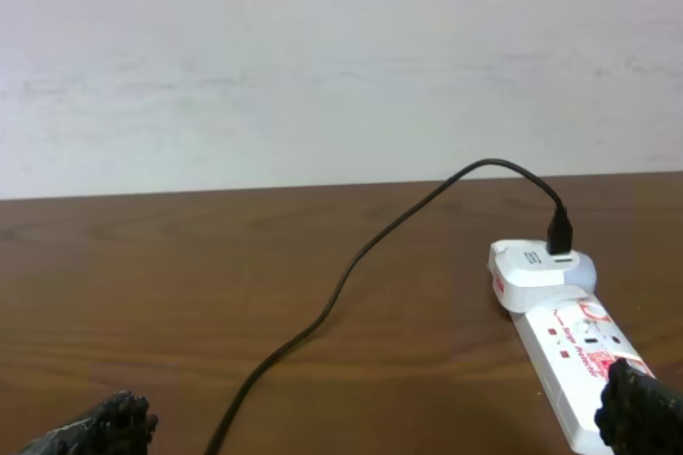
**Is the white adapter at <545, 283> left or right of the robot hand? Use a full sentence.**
Relative to the end effector, the white adapter at <545, 283> falls on the right.

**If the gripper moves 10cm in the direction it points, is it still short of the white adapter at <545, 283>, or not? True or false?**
true

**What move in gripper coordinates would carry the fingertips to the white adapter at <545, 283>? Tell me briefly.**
Go 13.1cm to the right, 8.3cm down and 21.3cm forward.

